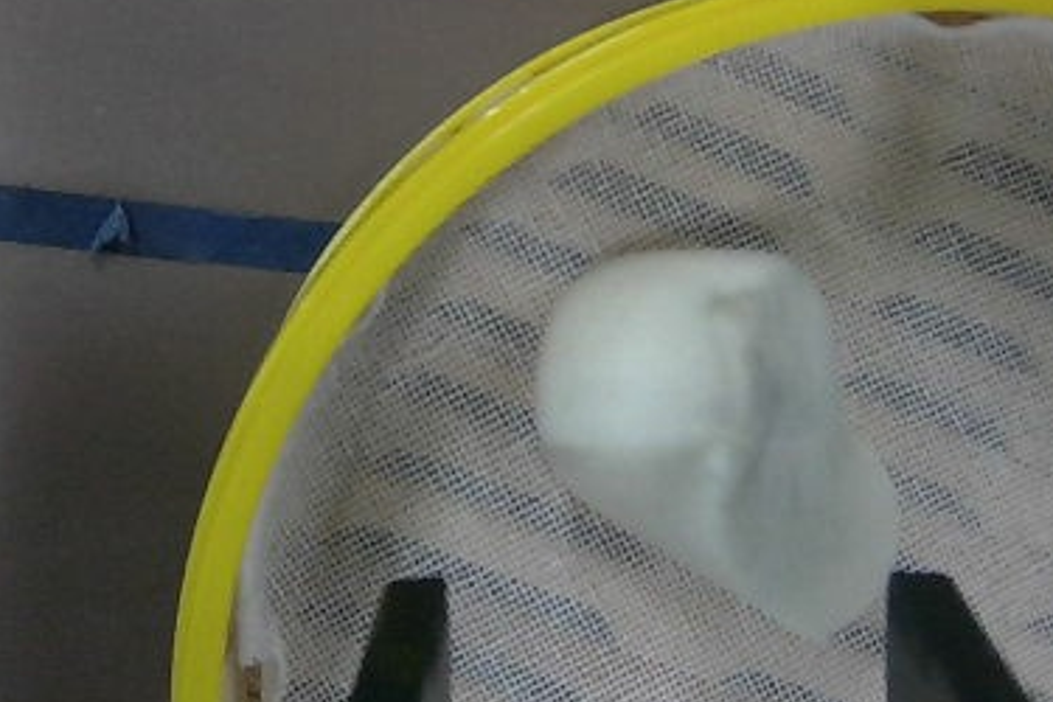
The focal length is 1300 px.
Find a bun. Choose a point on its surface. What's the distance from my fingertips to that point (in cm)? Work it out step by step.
Where the fingertips would meet: pixel (664, 654), depth ≈ 16.0 cm
Bun: pixel (714, 436), depth ≈ 21.2 cm
Ahead = object depth − fingertip depth = 21.2 − 16.0 = 5.2 cm
Right of the fingertips ≈ 1.2 cm
Down from the fingertips ≈ -1.7 cm
Total distance = √(ahead² + right² + down²) = √(5.2² + 1.2² + (-1.7)²) = 5.6 cm
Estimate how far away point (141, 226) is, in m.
0.238
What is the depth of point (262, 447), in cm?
18.4
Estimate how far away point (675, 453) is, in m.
0.213
